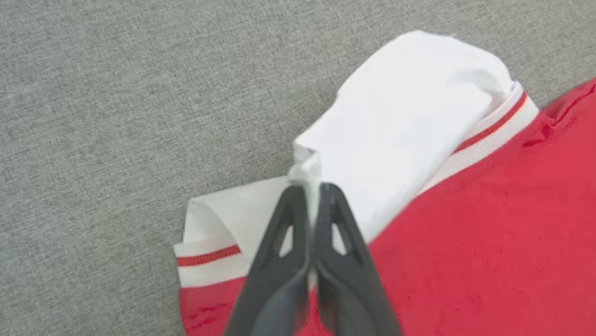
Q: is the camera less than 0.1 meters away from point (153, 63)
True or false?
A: False.
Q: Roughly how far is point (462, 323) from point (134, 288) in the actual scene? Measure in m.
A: 0.131 meters or so.
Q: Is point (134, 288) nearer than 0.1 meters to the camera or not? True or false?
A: False.
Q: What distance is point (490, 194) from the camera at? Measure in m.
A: Roughly 0.203 meters from the viewpoint.
